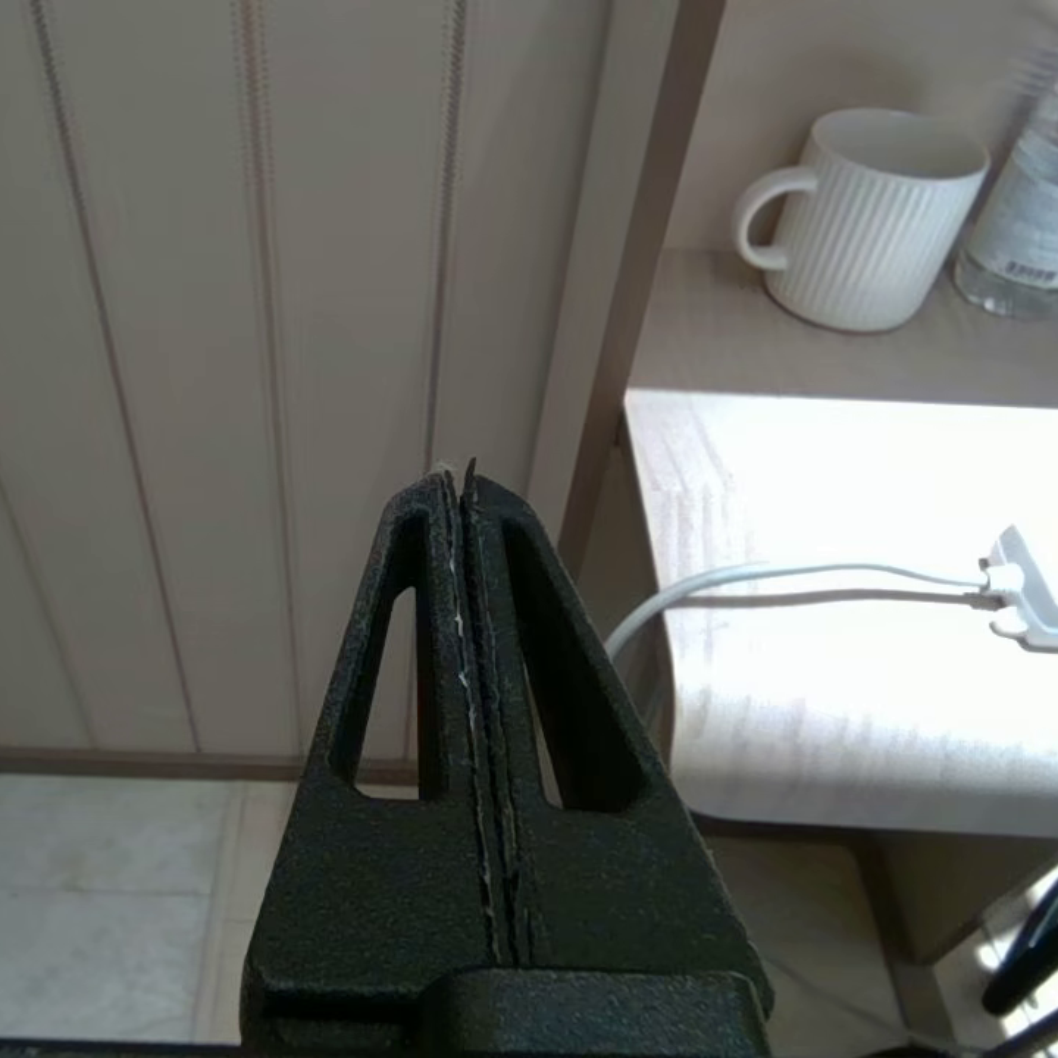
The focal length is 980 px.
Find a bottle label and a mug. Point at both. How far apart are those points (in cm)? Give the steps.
Bottle label: at (1046, 229), depth ≈ 57.6 cm
Mug: at (882, 185), depth ≈ 53.5 cm
Difference across the image ≈ 11.7 cm
Depth difference = 57.6 - 53.5 = 4.1 cm
Total distance = √(difference across the image² + depth difference²) = √(11.7² + 4.1²) = 12.4 cm
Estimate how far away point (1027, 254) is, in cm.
58.9
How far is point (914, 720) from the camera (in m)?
0.417
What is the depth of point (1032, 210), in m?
0.576
